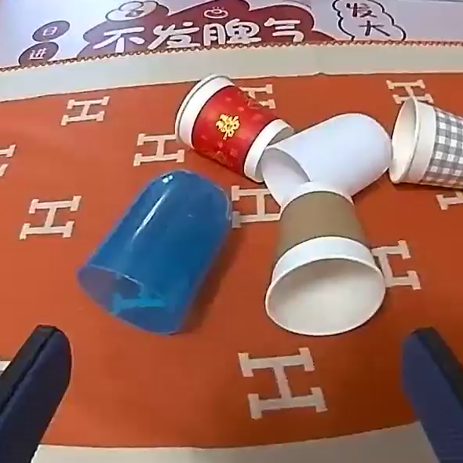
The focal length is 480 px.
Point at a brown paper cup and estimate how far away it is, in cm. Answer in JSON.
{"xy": [326, 288], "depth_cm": 30.5}
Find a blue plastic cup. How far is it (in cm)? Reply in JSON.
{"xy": [147, 270], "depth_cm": 28.1}
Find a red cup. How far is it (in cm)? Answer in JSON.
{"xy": [221, 121], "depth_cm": 38.2}
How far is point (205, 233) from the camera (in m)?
0.322
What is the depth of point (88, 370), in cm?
29.3
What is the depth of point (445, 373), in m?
0.095
